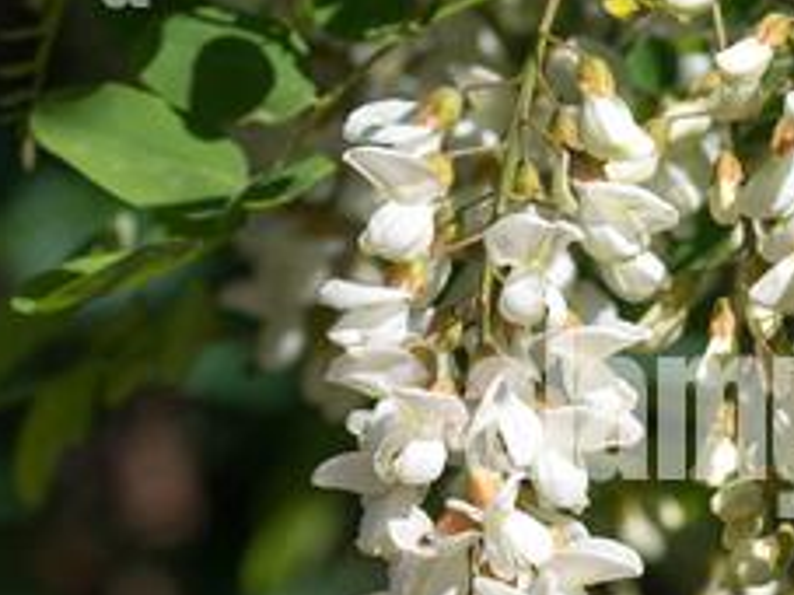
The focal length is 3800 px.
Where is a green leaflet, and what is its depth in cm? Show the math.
Location: (138, 148)
Edges: (36, 110), (243, 187)
Size in pixels = sqrt((243 - 36)^2 + (187 - 110)^2) = 221 px
True size: about 4.1 cm
Distance from the camera = focal length * true size / size in pixels = 3800 * 4.1 / 221 = 70.5 cm
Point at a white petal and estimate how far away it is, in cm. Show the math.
Location: (397, 173)
Edges: (344, 155), (442, 190)
Size in pixels = sqrt((442 - 344)^2 + (190 - 155)^2) = 104 px
True size: about 1.7 cm
Distance from the camera = focal length * true size / size in pixels = 3800 * 1.7 / 104 = 62.1 cm
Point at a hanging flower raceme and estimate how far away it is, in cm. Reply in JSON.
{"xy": [484, 425], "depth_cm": 60.6}
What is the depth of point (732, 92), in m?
0.63
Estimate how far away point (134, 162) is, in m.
0.70
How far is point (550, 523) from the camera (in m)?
0.62
